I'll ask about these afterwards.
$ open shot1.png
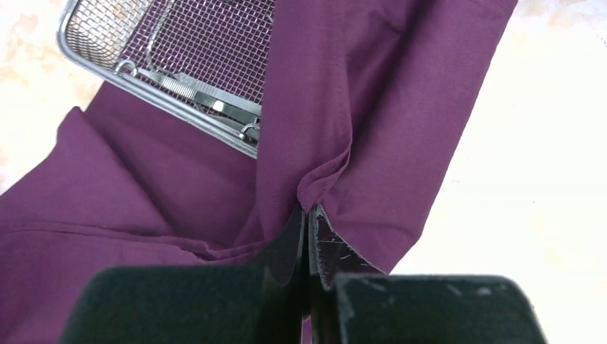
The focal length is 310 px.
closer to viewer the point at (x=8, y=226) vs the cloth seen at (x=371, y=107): The cloth seen at (x=371, y=107).
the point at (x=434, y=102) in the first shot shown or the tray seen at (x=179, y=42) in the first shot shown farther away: The tray seen at (x=179, y=42) in the first shot shown.
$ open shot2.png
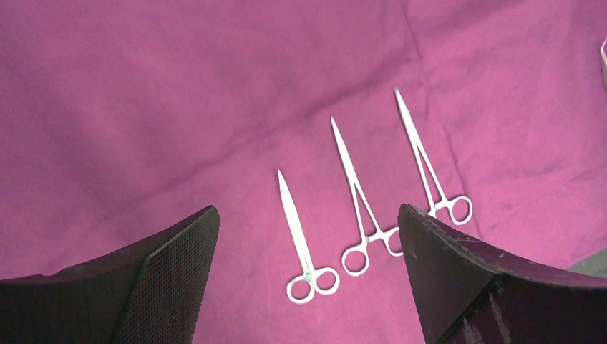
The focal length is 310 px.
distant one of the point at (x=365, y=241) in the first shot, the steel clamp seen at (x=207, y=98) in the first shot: The steel clamp seen at (x=207, y=98) in the first shot.
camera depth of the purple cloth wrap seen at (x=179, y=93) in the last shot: 25 cm.
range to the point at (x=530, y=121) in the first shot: 25 cm.
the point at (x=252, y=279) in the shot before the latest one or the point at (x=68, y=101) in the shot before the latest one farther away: The point at (x=68, y=101) in the shot before the latest one.
